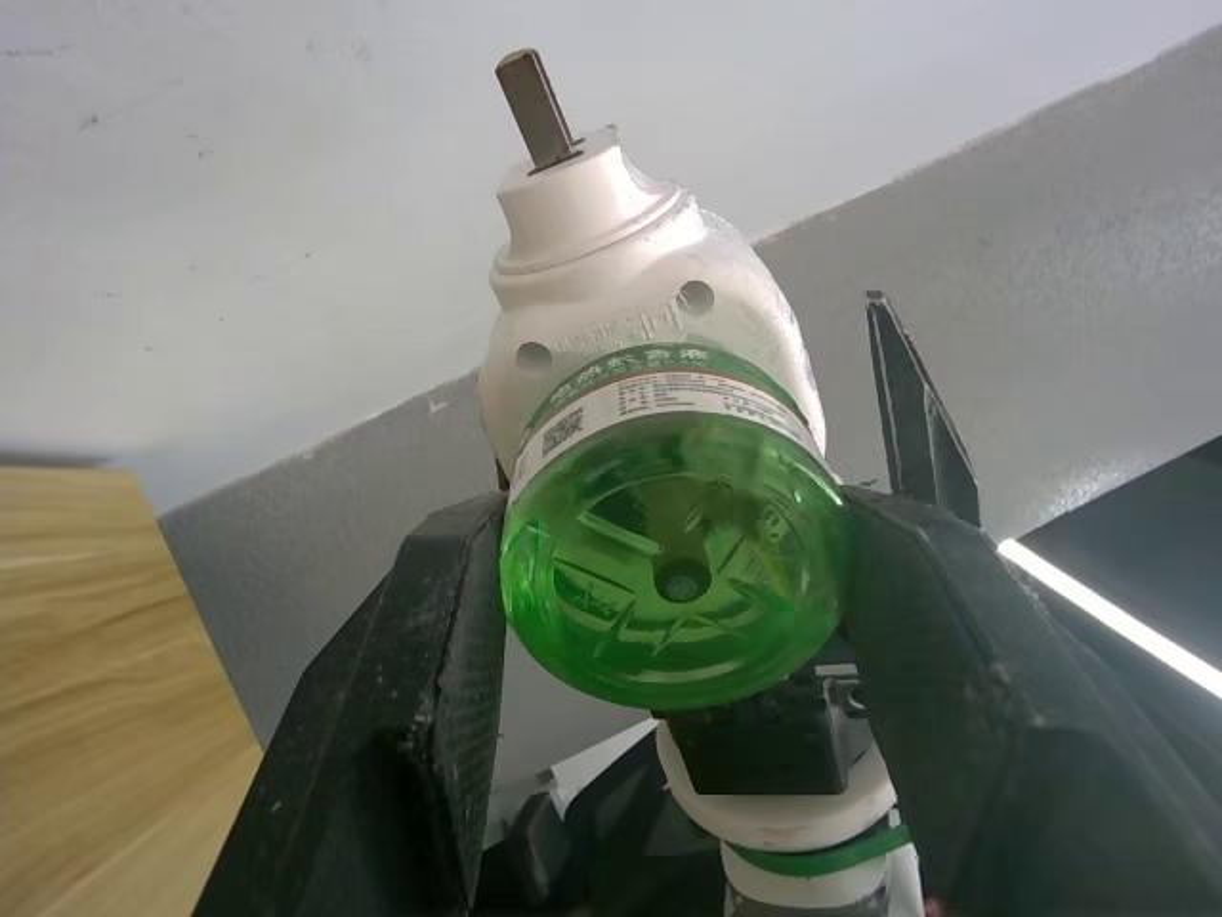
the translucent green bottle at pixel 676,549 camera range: 8.9 cm
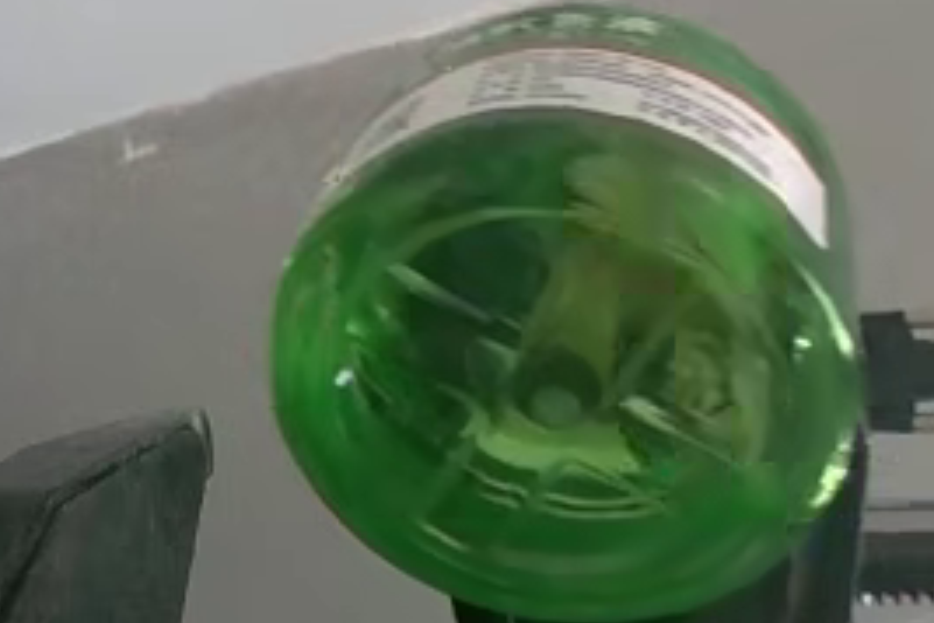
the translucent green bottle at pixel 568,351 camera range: 12.2 cm
